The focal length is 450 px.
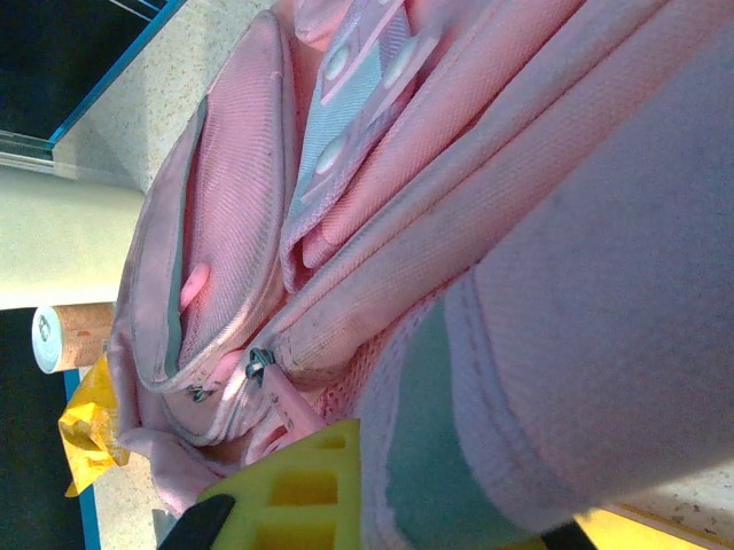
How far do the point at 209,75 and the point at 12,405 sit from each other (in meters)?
0.497

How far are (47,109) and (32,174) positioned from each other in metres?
0.271

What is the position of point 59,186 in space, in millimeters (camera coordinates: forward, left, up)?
(409, 285, 86)

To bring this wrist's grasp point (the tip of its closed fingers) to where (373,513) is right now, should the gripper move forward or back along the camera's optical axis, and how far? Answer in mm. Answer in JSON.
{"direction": "back", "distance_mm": 35}

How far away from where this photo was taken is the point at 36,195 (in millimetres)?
387

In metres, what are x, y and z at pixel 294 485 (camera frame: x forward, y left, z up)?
(0.070, 0.012, -0.032)

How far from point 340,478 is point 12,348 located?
2.302 feet

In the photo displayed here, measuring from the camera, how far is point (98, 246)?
0.432m

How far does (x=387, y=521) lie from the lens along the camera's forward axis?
0.186 feet

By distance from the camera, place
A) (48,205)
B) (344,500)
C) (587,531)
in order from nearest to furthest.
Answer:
1. (344,500)
2. (587,531)
3. (48,205)

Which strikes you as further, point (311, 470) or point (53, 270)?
point (53, 270)

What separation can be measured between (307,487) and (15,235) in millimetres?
427

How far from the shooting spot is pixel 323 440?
0.264 feet

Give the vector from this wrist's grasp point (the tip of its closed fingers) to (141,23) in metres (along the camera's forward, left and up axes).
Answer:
(0.398, 0.252, 0.318)

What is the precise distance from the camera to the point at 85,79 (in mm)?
556

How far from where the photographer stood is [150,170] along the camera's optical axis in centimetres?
46.9

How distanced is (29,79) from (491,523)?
0.701 meters

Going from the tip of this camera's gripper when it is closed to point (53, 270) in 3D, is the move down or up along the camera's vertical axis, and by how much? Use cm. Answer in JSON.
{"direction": "up", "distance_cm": 4.2}

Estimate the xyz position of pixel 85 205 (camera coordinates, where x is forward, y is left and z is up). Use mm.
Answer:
(420, 267, 70)

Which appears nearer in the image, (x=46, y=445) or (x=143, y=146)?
(x=143, y=146)

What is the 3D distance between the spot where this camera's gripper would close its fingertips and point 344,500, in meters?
0.030

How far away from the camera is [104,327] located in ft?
1.632

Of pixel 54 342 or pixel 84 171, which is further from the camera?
pixel 84 171

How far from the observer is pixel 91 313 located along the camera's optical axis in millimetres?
491

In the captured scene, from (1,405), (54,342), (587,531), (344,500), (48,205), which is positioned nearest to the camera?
(344,500)

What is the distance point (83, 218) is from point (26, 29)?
0.765ft

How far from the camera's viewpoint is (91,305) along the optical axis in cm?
49.6
